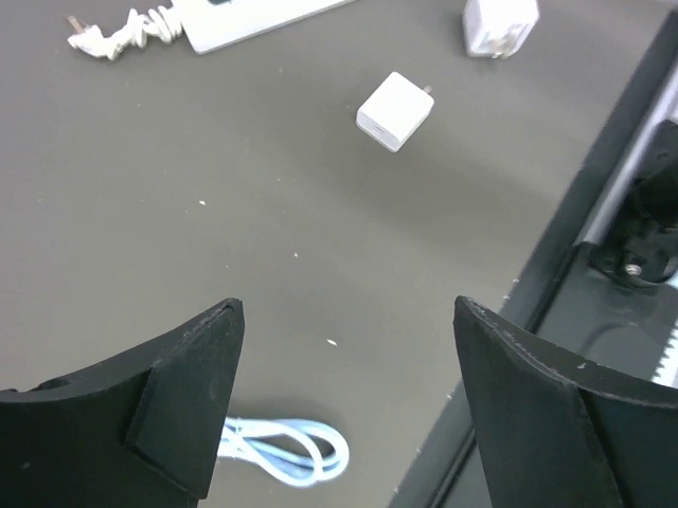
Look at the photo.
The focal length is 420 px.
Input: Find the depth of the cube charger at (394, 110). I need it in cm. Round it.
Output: Approx. 41 centimeters
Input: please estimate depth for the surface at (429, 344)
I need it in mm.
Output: Approx. 389 millimeters
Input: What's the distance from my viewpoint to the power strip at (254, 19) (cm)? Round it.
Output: Approx. 43 centimeters
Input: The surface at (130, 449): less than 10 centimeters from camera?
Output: Yep
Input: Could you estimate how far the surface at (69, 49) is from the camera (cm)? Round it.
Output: Approx. 44 centimeters
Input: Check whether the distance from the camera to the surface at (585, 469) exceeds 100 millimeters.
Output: Nope
